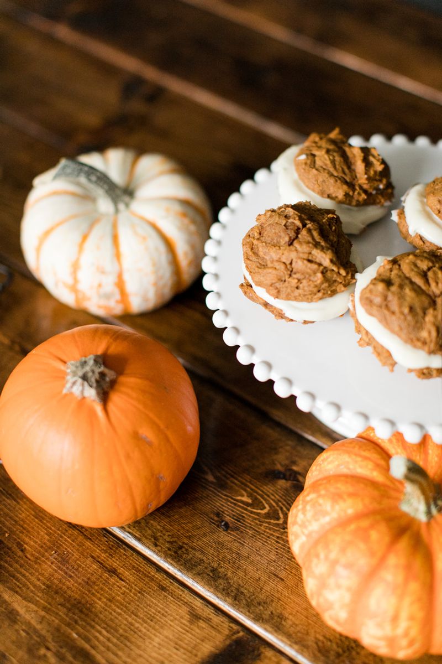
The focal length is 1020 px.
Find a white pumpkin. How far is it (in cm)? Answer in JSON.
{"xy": [115, 230], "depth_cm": 58.4}
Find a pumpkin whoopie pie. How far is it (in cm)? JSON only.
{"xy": [298, 263], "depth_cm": 47.8}
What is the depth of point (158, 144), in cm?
71.1
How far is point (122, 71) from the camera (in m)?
0.754
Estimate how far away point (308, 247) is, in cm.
47.9
